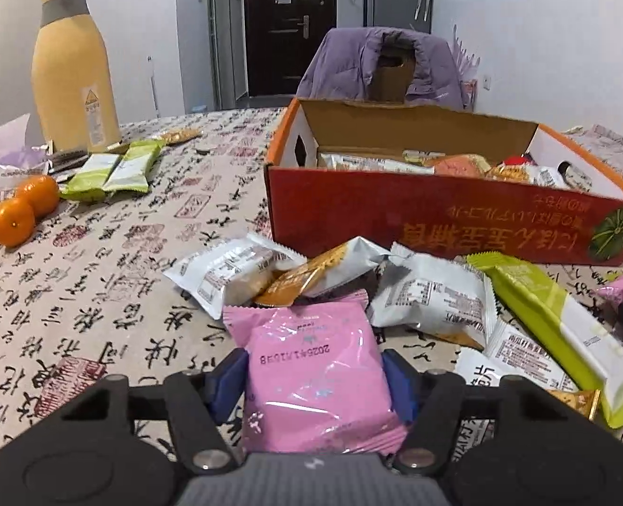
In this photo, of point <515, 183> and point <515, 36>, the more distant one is point <515, 36>.
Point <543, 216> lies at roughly 8.6 inches from the camera.
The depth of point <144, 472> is 1.9 inches.
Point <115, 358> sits 7.0 inches from the camera.
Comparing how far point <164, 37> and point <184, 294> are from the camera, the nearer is point <184, 294>.
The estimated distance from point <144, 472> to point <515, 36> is 75.6 inches.
